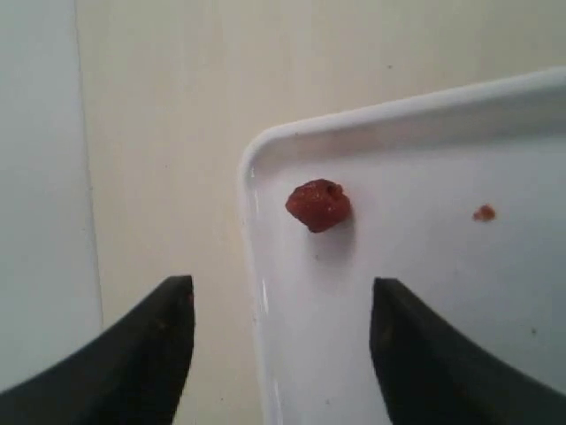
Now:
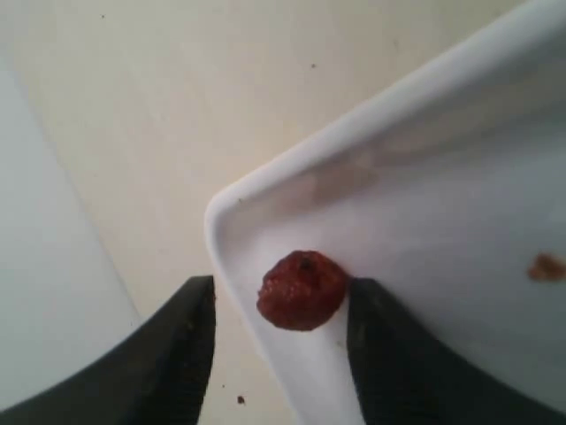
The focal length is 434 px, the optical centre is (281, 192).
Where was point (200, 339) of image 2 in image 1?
on the gripper
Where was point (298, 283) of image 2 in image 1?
[326, 195]
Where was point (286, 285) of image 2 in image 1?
[316, 194]
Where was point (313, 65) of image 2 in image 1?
[390, 66]
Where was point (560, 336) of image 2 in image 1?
[477, 254]
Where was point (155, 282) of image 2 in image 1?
[146, 192]
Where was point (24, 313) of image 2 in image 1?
[2, 180]
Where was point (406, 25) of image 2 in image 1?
[460, 62]
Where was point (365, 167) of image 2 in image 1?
[400, 135]
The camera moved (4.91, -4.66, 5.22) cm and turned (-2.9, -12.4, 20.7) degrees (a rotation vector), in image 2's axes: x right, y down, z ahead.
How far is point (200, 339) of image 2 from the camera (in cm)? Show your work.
In image 1: it moves with the camera, so can't triangulate
Depth ≈ 10.1 cm
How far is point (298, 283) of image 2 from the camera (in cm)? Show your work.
In image 1: (326, 195)
Lens distortion: small
Without the rotation = (326, 195) rotated by (2.9, 12.4, -20.7) degrees = (417, 139)
Disparity in y = 139 - 283 = -144 px
Pixels from centre = 139 - 192 = -53 px
Depth = (focal length × move down - pixels from centre × move ahead) / disparity = (434 × (-4.66) - (-53) × 5.22) / (-144) = (-2022.44 - (-276.66)) / (-144) = -1745.78 / (-144) = 12.1 cm
